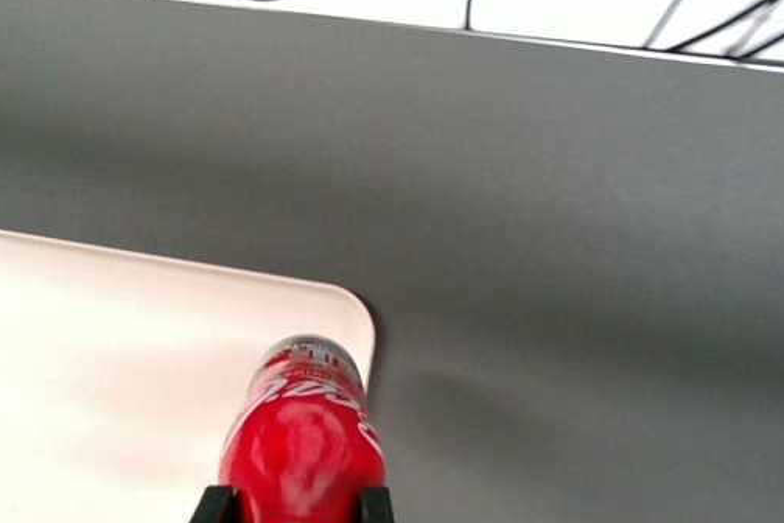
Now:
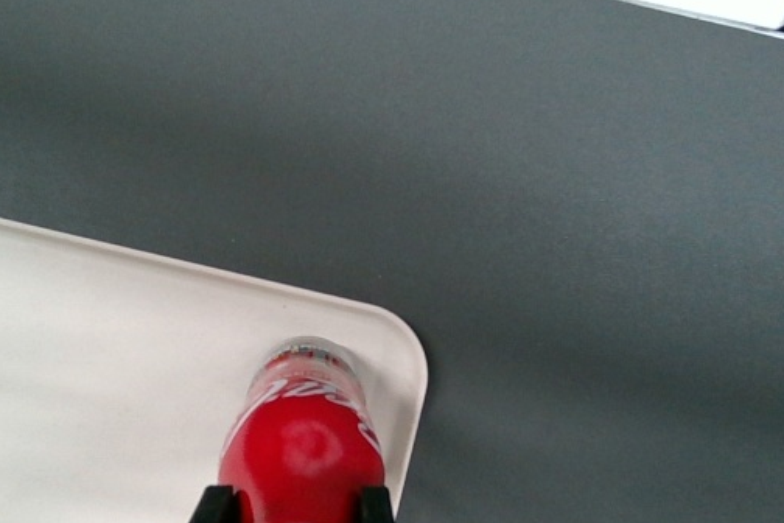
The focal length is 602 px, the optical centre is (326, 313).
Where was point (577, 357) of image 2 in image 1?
[492, 313]
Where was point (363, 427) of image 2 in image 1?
moved
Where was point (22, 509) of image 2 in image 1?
[101, 444]
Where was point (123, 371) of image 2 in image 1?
[163, 343]
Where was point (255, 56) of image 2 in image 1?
[240, 110]
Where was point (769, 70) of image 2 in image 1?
[632, 80]
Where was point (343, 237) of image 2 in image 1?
[310, 236]
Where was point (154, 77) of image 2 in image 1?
[170, 131]
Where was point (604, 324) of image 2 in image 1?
[511, 287]
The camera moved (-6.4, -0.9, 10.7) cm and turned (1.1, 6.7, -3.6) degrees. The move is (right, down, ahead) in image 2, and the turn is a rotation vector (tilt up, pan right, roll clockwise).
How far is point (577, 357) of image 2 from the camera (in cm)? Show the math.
In image 1: (492, 313)
Lens distortion: small
Corrected for the turn = (492, 313) rotated by (-1.1, -6.7, 3.6) degrees = (418, 332)
Shift in x = 418 - 577 = -159 px
Pixels from centre = 418 - 326 = 92 px
Depth = (focal length * move right - pixels from centre * move ahead) / shift = (602 * (-6.4) - 92 * 10.7) / (-159) = (-3852.8 - 984.4) / (-159) = -4837.2 / (-159) = 30.4 cm
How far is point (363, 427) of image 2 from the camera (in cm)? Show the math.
In image 1: it moved, so can't triangulate
Estimated depth: about 18.3 cm
